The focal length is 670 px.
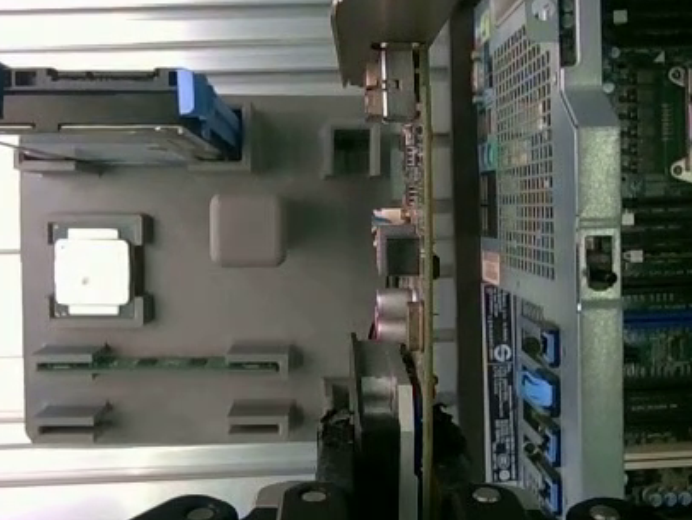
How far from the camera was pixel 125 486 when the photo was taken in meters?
0.417

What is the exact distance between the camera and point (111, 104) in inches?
9.75

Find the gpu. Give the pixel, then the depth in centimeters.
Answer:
(401,254), 14.9 centimeters

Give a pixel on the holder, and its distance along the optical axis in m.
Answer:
[196,391], 0.408 m

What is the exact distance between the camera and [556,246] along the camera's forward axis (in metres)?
0.265

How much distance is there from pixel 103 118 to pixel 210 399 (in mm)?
211

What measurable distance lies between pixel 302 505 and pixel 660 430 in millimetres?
363

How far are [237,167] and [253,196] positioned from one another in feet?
0.344

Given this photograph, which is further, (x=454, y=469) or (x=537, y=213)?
(x=537, y=213)

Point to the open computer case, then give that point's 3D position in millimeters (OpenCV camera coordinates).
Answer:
(546,167), at (82, -38, 273)

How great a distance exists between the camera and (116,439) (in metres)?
0.408

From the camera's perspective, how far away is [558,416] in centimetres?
27.0

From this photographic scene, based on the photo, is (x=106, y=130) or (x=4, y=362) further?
(x=4, y=362)

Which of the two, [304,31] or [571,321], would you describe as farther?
[304,31]

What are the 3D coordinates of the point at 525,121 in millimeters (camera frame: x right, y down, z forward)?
(81, -63, 301)

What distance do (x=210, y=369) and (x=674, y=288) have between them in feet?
0.906

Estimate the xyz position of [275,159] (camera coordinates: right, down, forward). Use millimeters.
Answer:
(-42, -60, 400)

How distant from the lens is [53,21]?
39.7 centimetres

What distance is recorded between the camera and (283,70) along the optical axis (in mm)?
401

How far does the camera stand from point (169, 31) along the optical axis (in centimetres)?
39.8
